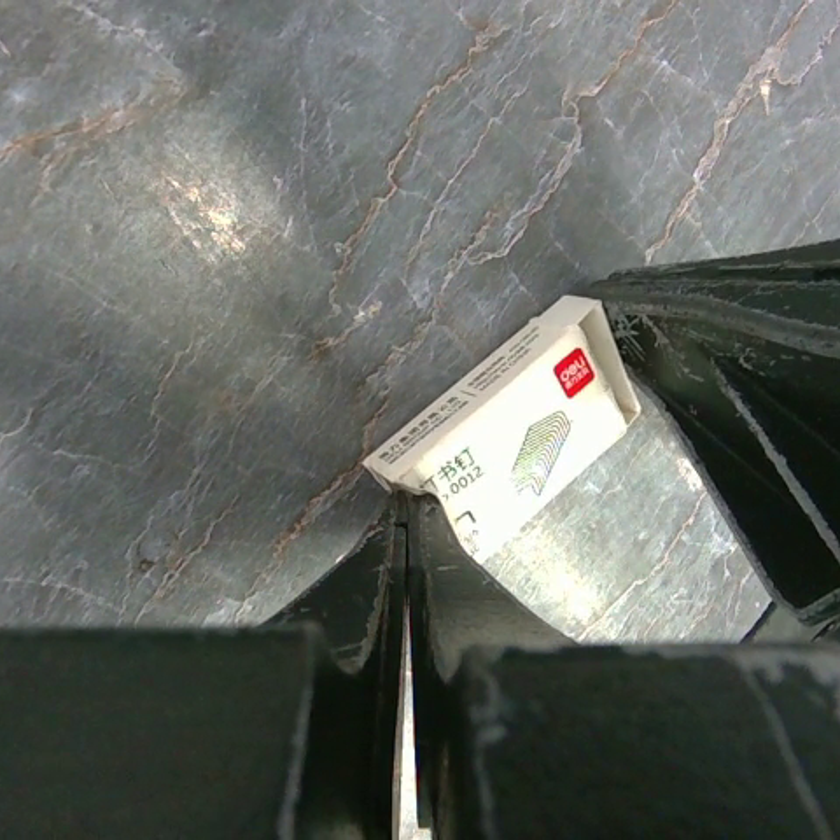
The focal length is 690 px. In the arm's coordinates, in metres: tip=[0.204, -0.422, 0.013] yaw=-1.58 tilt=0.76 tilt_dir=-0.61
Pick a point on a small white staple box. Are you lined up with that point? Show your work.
Small white staple box: pixel (539, 410)
Spot straight below the gripper: (397, 505)
Offset right in the picture ≈ 0.026 m
Offset up in the picture ≈ 0.023 m
Picture right, in the arm's axes = (cos(yaw), sin(yaw)) = (cos(-1.58), sin(-1.58)) = (-0.009, -1.000)
Picture up, in the arm's axes = (-sin(yaw), cos(yaw)) = (1.000, -0.009)
Move = offset right × picture right + offset up × picture up = 0.026 × (-0.009, -1.000) + 0.023 × (1.000, -0.009) = (0.023, -0.026) m
Target = tip + move = (0.204, -0.422) + (0.023, -0.026) = (0.227, -0.448) m
Distance to move = √(0.023² + (-0.026)²) = 0.035 m
Lined up (within 0.02 m)? 0.035 ≥ 0.02, so no
